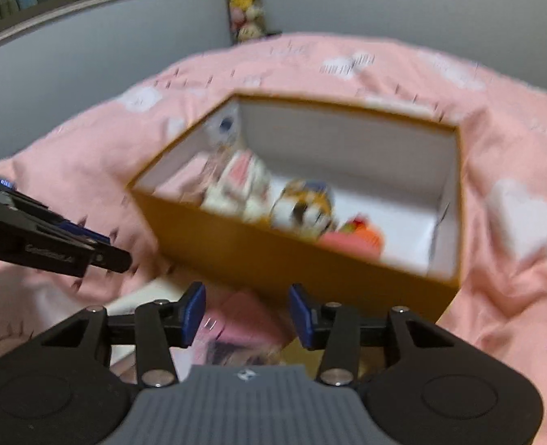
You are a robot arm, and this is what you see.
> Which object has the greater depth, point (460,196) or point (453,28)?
point (453,28)
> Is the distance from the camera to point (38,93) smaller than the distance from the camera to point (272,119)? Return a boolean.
false
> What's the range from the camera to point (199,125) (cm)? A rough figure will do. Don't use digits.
thirty-five centimetres
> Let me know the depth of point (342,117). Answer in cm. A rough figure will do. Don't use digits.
thirty-six centimetres
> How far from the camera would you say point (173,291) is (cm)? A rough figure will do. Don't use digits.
thirty-two centimetres
